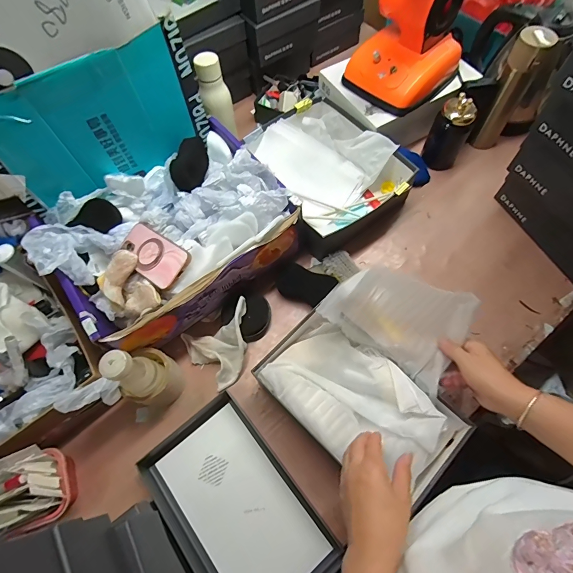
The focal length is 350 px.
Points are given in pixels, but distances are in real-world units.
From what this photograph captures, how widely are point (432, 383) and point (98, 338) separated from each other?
20.15 inches

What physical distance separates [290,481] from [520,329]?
0.50m

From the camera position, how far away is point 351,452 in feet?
1.44

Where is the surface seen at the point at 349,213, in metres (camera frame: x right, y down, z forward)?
(0.134, -0.156, 0.748)

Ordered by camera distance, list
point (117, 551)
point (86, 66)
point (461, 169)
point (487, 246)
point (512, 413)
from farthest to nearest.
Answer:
point (461, 169) → point (487, 246) → point (86, 66) → point (512, 413) → point (117, 551)

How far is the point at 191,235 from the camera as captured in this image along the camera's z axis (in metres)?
0.62

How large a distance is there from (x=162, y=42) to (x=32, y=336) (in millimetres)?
526

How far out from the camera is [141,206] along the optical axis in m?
0.67

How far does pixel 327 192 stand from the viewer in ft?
2.64

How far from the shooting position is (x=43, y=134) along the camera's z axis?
0.55 metres

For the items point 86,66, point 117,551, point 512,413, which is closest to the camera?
point 117,551

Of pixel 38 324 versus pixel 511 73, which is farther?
pixel 511 73

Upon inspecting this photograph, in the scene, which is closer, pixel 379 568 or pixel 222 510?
pixel 379 568

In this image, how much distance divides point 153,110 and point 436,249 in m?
0.61

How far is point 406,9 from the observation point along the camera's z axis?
26.01 inches

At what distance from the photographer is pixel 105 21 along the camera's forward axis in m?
0.48

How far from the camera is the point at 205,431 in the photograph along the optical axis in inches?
23.98

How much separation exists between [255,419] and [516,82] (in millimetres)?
820

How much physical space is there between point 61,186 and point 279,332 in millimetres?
478

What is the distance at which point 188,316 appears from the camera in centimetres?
64.0

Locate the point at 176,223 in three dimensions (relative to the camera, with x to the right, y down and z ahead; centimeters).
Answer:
(-20.2, -11.6, 64.5)

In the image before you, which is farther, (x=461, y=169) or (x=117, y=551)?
(x=461, y=169)

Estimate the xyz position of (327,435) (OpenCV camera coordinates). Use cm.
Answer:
(6.1, 22.0, 51.6)
